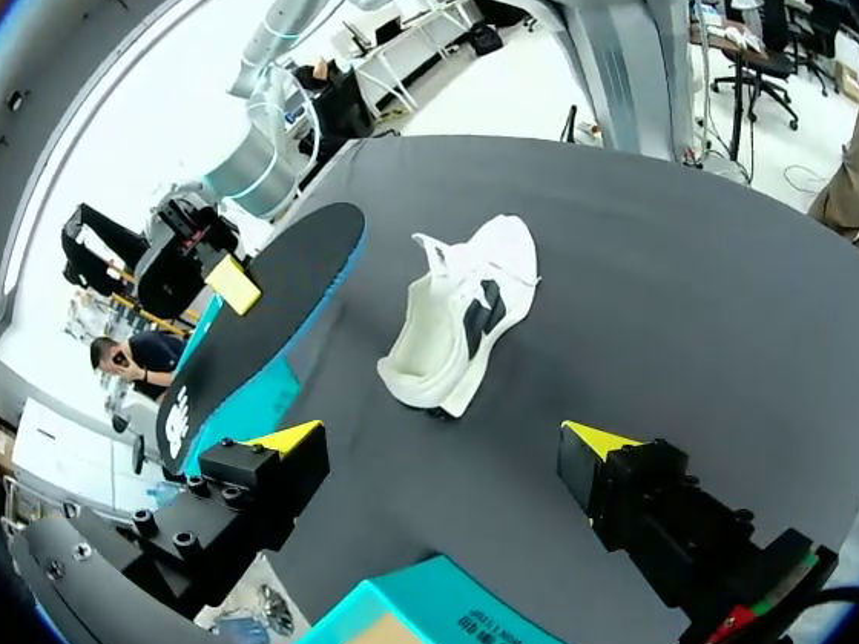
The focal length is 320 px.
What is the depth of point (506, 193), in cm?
53.3
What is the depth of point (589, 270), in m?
0.396
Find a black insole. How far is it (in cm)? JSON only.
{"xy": [298, 267], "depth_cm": 19.4}
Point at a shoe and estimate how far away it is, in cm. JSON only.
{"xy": [474, 293], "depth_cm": 37.0}
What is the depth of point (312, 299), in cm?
17.6
